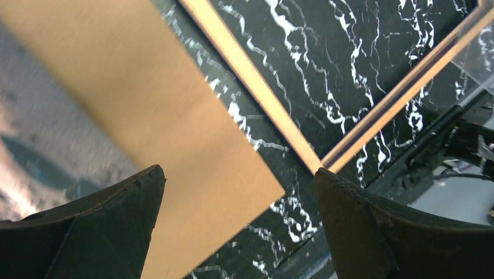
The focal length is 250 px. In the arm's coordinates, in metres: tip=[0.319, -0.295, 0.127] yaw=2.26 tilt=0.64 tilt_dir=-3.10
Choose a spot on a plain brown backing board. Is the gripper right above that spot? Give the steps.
Plain brown backing board: at (105, 45)
Spot straight below the gripper: (194, 122)
Error right in the image ~ -0.064 m
Error up in the image ~ 0.070 m
Image right, in the arm's axes = (cos(yaw), sin(yaw)) = (cos(2.26), sin(2.26)) = (-0.636, 0.772)
Image up, in the arm's axes = (-sin(yaw), cos(yaw)) = (-0.772, -0.636)
Move = error right * image right + error up * image up = -0.064 * (-0.636, 0.772) + 0.070 * (-0.772, -0.636) = (-0.013, -0.094) m
New position = tip + move = (0.319, -0.295) + (-0.013, -0.094) = (0.306, -0.389) m
Distance to move = sqrt((-0.013)**2 + (-0.094)**2) = 0.095 m
Lined up (within 0.02 m)? 0.095 >= 0.02, so no
